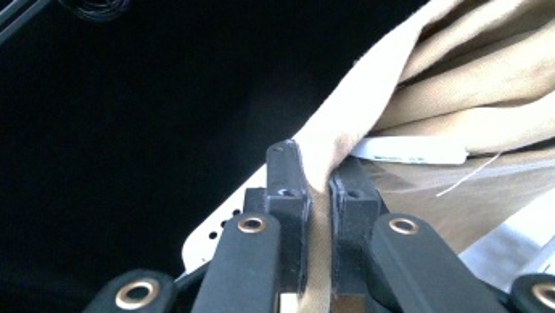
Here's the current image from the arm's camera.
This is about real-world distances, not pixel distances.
The Euclidean distance from point (105, 252) to point (16, 183) measures 31.5 cm.
The distance from the camera to point (116, 52) is 78.7 cm.
Point (169, 109) has a depth from the camera of 89.7 cm.
